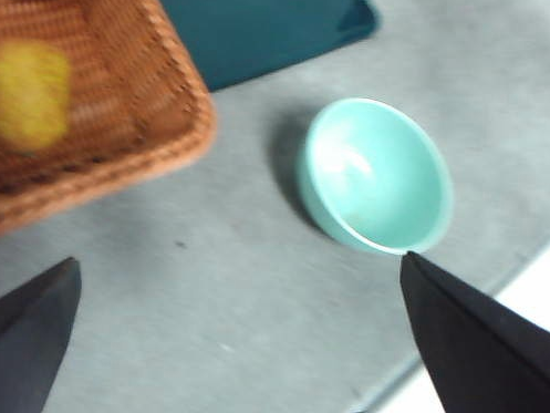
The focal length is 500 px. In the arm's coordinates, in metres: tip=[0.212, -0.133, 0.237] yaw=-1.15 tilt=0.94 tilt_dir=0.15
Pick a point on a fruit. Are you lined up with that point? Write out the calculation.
Fruit: at (24, 89)
Spot straight below the gripper: (120, 373)
Error right in the picture ≈ -0.079 m
Error up in the picture ≈ 0.136 m
Picture right, in the arm's axes = (cos(yaw), sin(yaw)) = (cos(-1.15), sin(-1.15)) = (0.408, -0.913)
Picture up, in the arm's axes = (-sin(yaw), cos(yaw)) = (0.913, 0.408)
Move = error right * picture right + error up * picture up = -0.079 * (0.408, -0.913) + 0.136 * (0.913, 0.408) = (0.092, 0.128) m
New position = tip + move = (0.212, -0.133) + (0.092, 0.128) = (0.304, -0.005) m
Length of the move = sqrt(0.092^2 + 0.128^2) = 0.158 m
Lined up (within 0.02 m)? 0.158 >= 0.02, so no
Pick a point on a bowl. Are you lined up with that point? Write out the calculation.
Bowl: at (375, 188)
Spot straight below the gripper: (120, 373)
Error right in the picture ≈ 0.196 m
Error up in the picture ≈ 0.149 m
Picture right, in the arm's axes = (cos(yaw), sin(yaw)) = (cos(-1.15), sin(-1.15)) = (0.408, -0.913)
Picture up, in the arm's axes = (-sin(yaw), cos(yaw)) = (0.913, 0.408)
Move = error right * picture right + error up * picture up = 0.196 * (0.408, -0.913) + 0.149 * (0.913, 0.408) = (0.216, -0.118) m
New position = tip + move = (0.212, -0.133) + (0.216, -0.118) = (0.428, -0.251) m
Length of the move = sqrt(0.216^2 + (-0.118)^2) = 0.246 m
Lined up (within 0.02 m)? 0.246 >= 0.02, so no
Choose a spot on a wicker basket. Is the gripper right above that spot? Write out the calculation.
Wicker basket: at (142, 120)
Spot straight below the gripper: (120, 373)
Error right in the picture ≈ -0.008 m (measured parallel to the ground, though from here the point appears right of the landing spot)
Error up in the picture ≈ 0.159 m
Picture right, in the arm's axes = (cos(yaw), sin(yaw)) = (cos(-1.15), sin(-1.15)) = (0.408, -0.913)
Picture up, in the arm's axes = (-sin(yaw), cos(yaw)) = (0.913, 0.408)
Move = error right * picture right + error up * picture up = -0.008 * (0.408, -0.913) + 0.159 * (0.913, 0.408) = (0.142, 0.072) m
New position = tip + move = (0.212, -0.133) + (0.142, 0.072) = (0.354, -0.061) m
Length of the move = sqrt(0.142^2 + 0.072^2) = 0.159 m
Lined up (within 0.02 m)? 0.159 >= 0.02, so no
